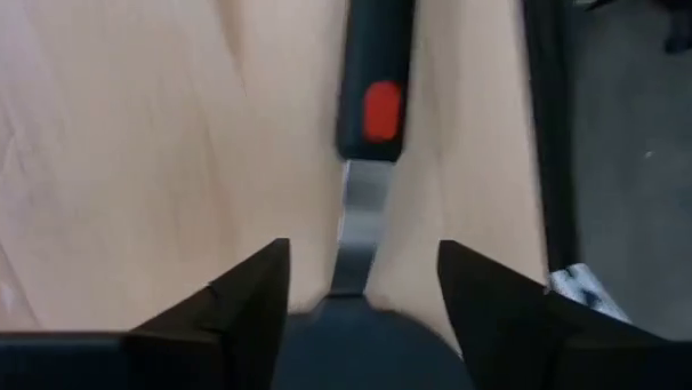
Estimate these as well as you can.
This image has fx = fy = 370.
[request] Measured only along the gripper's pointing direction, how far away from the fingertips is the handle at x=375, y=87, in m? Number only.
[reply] 0.044
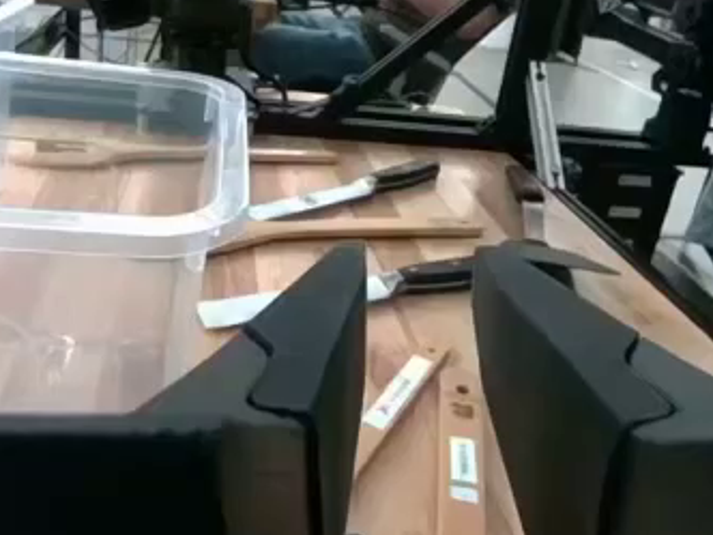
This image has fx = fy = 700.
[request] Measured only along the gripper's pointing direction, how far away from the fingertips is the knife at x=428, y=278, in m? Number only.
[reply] 0.359
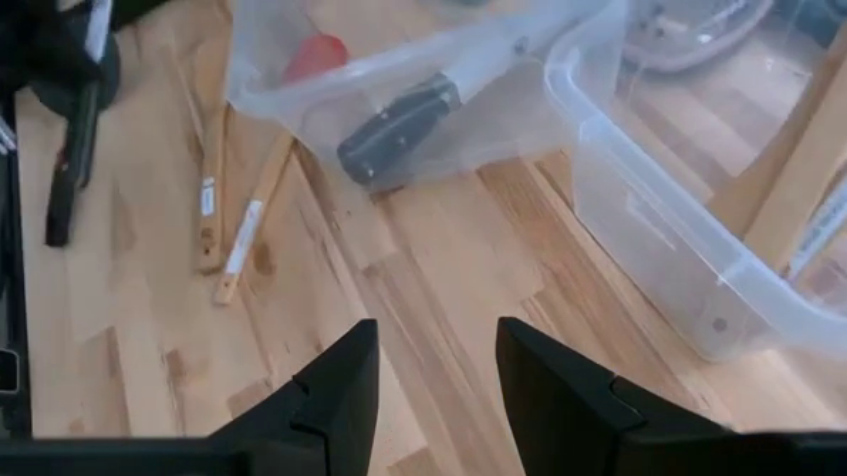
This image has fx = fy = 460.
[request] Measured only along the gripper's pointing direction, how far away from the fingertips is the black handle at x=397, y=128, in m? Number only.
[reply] 0.242
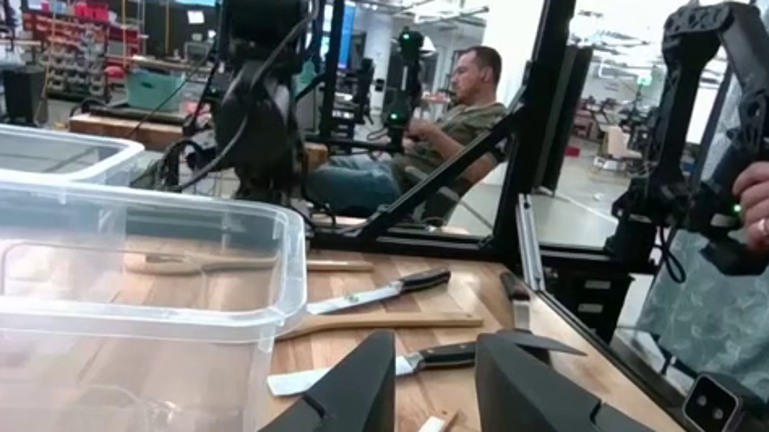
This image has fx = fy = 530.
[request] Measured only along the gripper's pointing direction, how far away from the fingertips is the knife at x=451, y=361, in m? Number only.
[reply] 0.360
